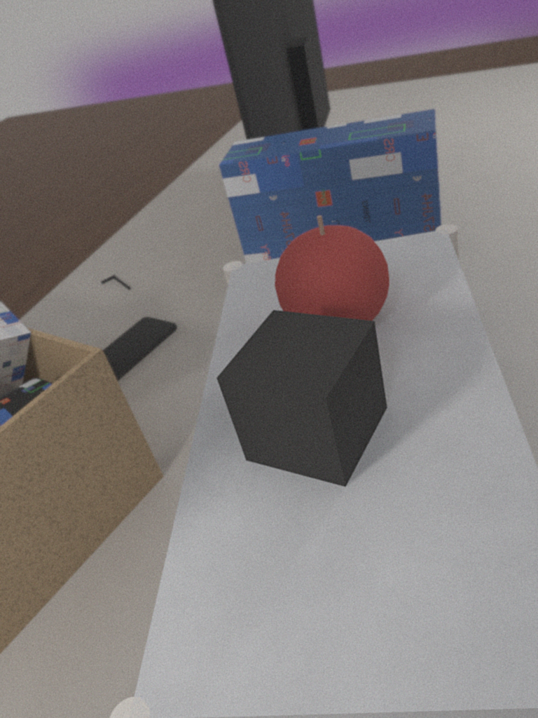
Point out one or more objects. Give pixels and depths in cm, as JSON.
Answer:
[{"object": "block", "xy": [307, 394], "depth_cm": 23.3}]

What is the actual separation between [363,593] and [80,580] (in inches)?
16.17

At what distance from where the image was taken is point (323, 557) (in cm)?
23.4

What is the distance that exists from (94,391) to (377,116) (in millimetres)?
1147

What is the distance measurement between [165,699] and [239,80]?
0.596 m

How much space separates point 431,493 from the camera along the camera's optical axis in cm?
24.6

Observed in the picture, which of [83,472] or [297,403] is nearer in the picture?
[297,403]

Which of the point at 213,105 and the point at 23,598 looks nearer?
the point at 23,598

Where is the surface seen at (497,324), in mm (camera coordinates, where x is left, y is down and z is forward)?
(-268, -40, 709)

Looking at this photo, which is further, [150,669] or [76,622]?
[76,622]

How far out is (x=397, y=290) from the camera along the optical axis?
370mm

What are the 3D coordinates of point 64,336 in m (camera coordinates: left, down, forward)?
(0.312, -0.035, 0.922)

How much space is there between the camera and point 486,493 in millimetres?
240

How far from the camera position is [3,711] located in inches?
18.52

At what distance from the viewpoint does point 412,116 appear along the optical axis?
1.677 feet

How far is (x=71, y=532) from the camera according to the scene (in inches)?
21.57

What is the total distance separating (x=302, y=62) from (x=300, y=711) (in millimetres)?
862

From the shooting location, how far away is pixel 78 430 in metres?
0.532
